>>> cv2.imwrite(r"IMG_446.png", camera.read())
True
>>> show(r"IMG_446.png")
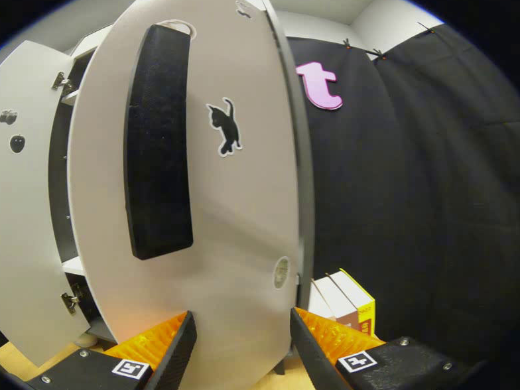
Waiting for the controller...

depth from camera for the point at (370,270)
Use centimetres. 73.1
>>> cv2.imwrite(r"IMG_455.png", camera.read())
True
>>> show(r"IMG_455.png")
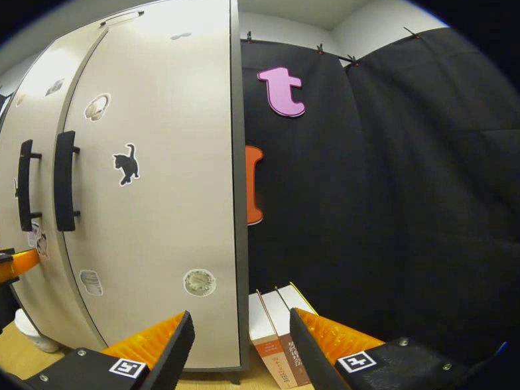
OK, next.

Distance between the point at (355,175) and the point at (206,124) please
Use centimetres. 75.1
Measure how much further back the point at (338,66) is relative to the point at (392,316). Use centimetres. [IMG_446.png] 14.5
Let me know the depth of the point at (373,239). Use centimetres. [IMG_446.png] 74.0
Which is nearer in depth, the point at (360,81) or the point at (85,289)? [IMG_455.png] point at (85,289)
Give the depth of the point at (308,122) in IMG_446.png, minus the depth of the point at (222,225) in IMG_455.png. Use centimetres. 51.5
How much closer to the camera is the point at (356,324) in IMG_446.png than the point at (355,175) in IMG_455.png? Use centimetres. 55.2
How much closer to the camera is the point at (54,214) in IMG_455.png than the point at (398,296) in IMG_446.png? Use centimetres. 49.9
